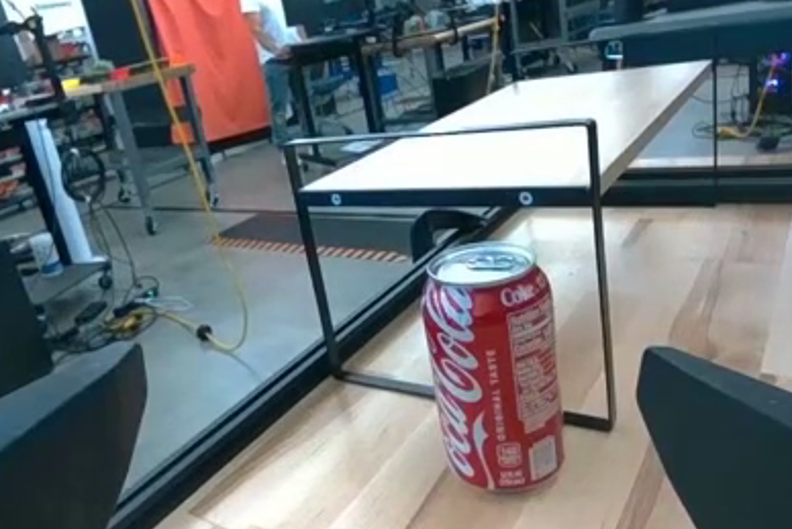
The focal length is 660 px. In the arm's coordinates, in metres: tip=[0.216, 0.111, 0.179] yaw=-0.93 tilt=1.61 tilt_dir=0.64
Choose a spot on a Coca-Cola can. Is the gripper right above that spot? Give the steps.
Coca-Cola can: at (497, 368)
Spot straight below the gripper: below the image
Offset right in the image ≈ 0.047 m
Offset up in the image ≈ 0.187 m
Image right, in the arm's axes = (cos(yaw), sin(yaw)) = (cos(-0.93), sin(-0.93)) = (0.598, -0.802)
Image up, in the arm's axes = (-sin(yaw), cos(yaw)) = (0.802, 0.598)
Move = offset right × image right + offset up × image up = 0.047 × (0.598, -0.802) + 0.187 × (0.802, 0.598) = (0.178, 0.074) m
Goal = tip + move = (0.216, 0.111) + (0.178, 0.074) = (0.394, 0.185) m
Length of the move = √(0.178² + 0.074²) = 0.193 m
Lined up (within 0.02 m)? 0.193 ≥ 0.02, so no
